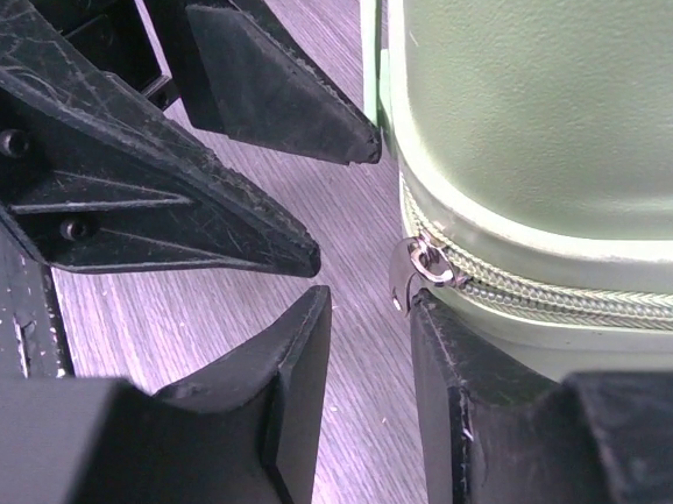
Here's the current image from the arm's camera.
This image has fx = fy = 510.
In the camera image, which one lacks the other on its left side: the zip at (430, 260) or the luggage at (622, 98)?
The zip
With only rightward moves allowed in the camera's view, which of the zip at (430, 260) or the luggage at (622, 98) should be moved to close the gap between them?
The zip
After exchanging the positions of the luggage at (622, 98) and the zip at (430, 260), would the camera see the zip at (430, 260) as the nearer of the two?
Yes
